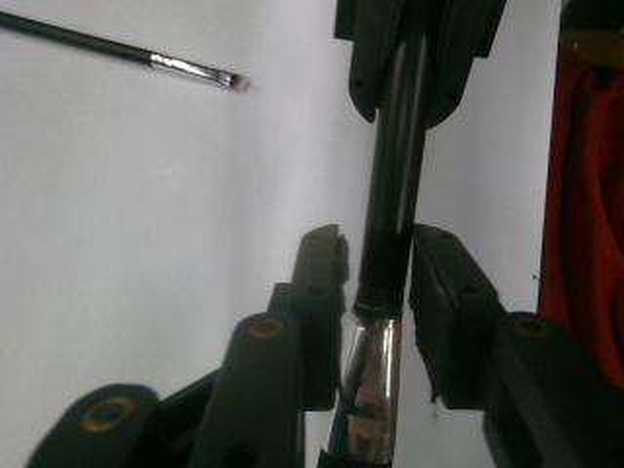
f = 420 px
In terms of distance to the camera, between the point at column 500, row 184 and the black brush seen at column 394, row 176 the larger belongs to the point at column 500, row 184.
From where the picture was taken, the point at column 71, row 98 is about 169 mm away.
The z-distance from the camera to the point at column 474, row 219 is 179 mm.
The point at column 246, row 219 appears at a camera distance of 170 mm.
